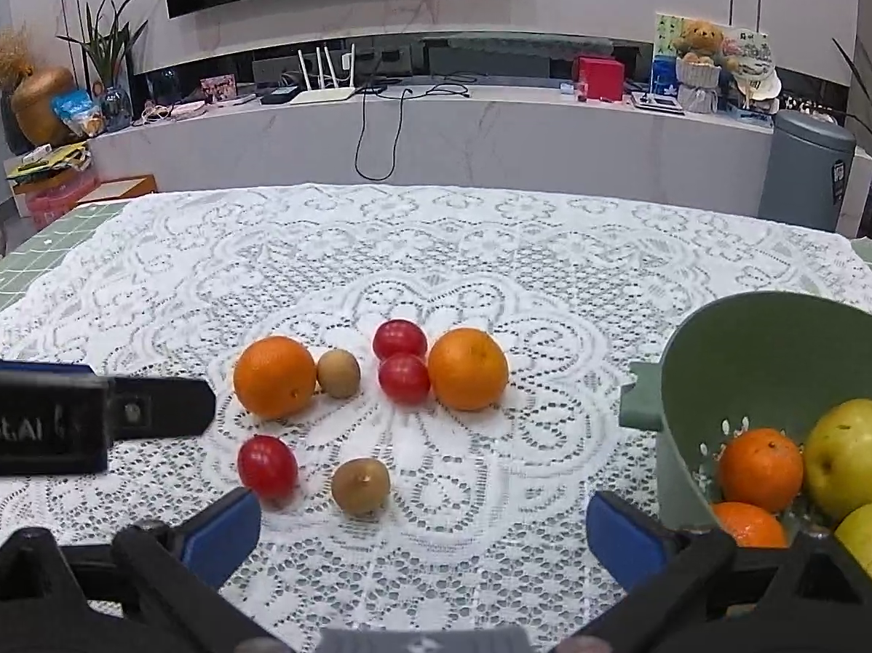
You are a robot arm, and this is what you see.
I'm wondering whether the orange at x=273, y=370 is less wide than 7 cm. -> yes
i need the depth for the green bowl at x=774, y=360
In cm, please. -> Depth: 24.5 cm.
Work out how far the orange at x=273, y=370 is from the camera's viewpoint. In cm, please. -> I'd estimate 28.2 cm.
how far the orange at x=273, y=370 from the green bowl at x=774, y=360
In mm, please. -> About 267 mm apart.
